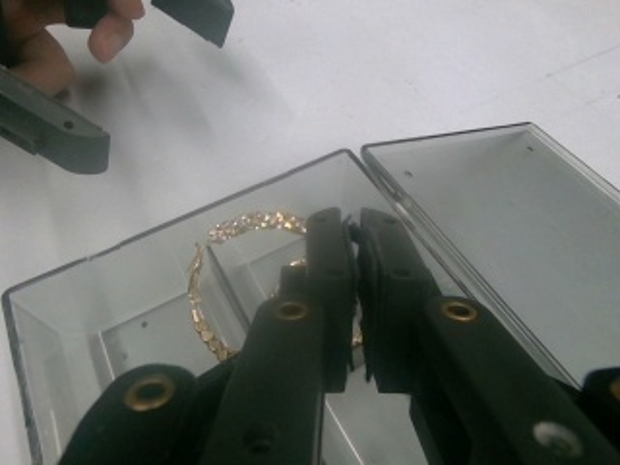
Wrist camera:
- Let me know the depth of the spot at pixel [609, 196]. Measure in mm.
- 202 millimeters
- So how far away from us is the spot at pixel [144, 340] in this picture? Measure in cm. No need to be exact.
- 16 centimeters
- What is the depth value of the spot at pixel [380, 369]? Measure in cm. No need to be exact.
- 8 centimeters
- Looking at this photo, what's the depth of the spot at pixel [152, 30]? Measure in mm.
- 278 millimeters
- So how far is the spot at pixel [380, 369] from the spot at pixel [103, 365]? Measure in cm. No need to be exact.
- 12 centimeters
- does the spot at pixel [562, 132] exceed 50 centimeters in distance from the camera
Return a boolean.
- False
